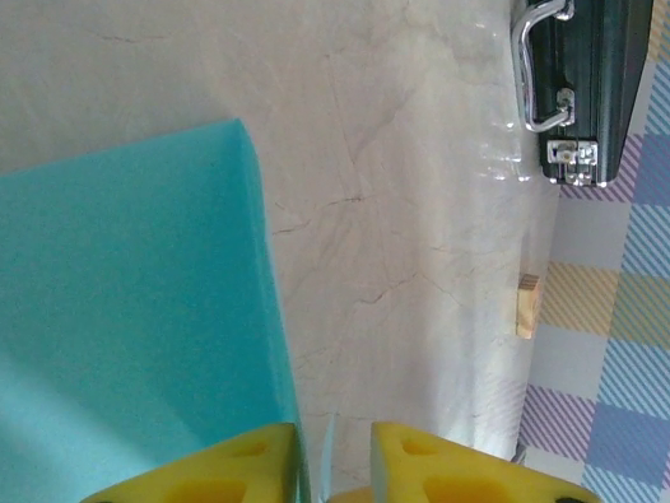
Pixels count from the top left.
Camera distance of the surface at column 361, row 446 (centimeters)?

24.7cm

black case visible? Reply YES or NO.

YES

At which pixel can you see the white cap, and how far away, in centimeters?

Not in view

